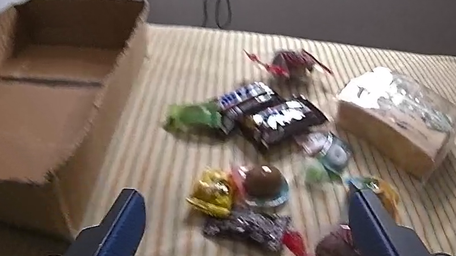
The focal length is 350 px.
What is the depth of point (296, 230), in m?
0.221
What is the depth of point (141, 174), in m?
0.244
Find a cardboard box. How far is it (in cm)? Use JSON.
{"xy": [4, 133], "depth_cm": 24.6}
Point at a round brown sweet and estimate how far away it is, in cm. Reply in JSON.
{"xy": [261, 179], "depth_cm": 23.9}
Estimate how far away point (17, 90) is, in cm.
29.3
